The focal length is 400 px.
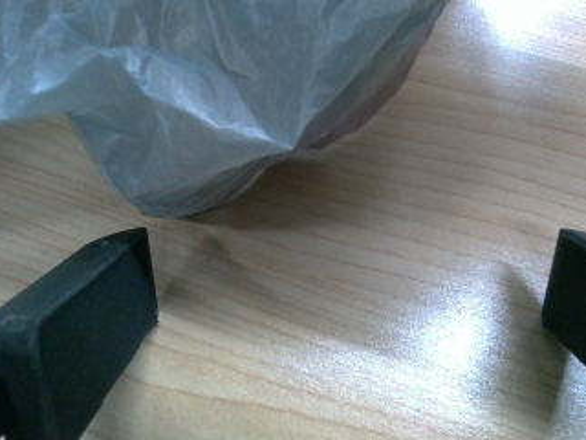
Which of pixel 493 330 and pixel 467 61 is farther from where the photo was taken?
pixel 467 61

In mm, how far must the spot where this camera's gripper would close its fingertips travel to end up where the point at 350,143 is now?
32

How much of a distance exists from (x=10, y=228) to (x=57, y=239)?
0.57 inches

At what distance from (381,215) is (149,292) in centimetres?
6.3

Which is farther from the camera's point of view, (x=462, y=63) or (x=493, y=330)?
(x=462, y=63)

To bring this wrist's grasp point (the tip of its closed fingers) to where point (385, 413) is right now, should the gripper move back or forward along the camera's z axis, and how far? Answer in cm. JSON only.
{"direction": "back", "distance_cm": 1.9}

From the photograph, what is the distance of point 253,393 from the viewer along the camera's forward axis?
0.316 ft

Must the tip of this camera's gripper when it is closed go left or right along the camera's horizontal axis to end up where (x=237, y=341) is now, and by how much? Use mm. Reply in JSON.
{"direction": "left", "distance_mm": 28}

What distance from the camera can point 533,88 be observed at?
0.419 feet

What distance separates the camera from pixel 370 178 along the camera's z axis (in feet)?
0.38

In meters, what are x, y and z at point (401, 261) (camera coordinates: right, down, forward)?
(0.029, 0.011, 0.106)

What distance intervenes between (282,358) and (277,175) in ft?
0.17

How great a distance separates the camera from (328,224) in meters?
0.11

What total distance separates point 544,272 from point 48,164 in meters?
0.14

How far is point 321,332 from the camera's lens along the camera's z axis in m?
0.10

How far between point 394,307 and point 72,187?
9.7cm

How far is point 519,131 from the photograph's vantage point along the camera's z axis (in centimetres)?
12.1

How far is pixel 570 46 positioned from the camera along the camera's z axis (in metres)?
0.14

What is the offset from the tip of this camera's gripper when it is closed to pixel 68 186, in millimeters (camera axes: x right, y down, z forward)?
(-79, -16, 6)

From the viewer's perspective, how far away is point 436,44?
13.7 cm

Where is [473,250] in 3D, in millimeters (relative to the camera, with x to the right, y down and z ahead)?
(49, 8, 107)

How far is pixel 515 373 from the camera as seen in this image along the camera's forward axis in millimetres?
95

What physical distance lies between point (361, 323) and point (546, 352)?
4.7 centimetres

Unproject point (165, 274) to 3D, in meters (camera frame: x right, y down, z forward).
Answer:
(-0.034, 0.014, 0.108)

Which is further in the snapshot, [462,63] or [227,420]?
[462,63]
